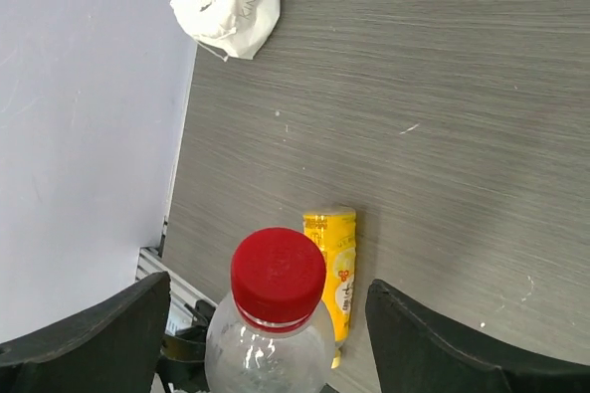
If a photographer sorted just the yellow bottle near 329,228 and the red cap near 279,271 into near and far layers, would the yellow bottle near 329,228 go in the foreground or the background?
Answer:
The background
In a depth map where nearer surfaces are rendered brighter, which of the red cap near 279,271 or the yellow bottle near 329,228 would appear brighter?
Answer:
The red cap
